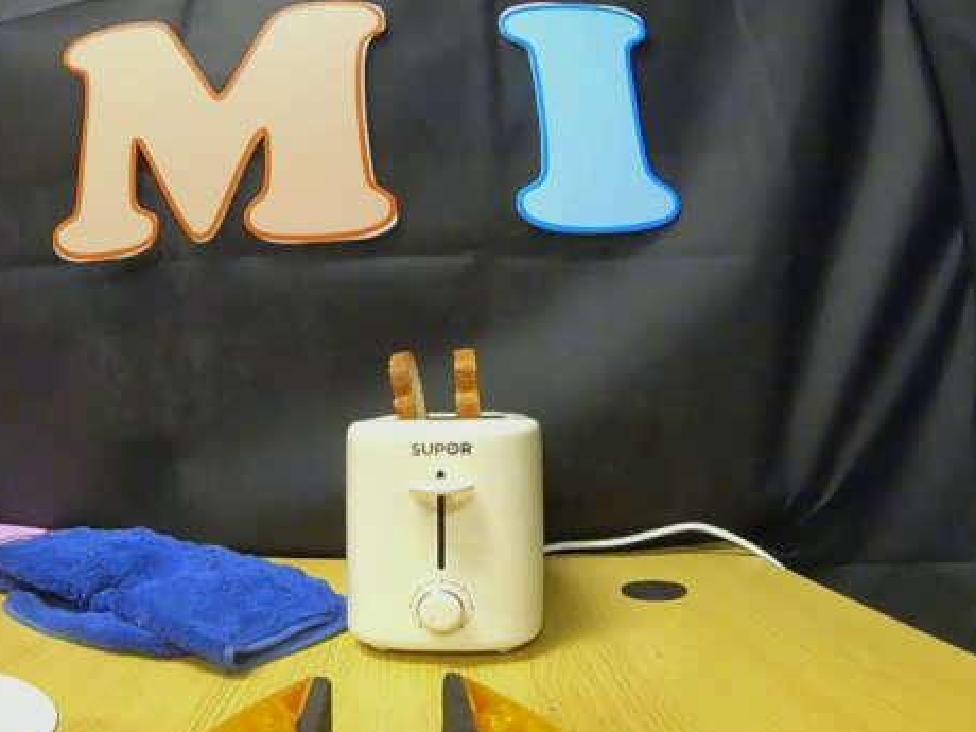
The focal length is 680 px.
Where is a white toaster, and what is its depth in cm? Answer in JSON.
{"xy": [444, 472], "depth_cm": 42.5}
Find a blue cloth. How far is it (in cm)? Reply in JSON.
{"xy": [124, 588], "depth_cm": 49.4}
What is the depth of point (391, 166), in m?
0.701
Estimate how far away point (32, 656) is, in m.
0.398
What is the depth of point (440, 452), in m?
0.425
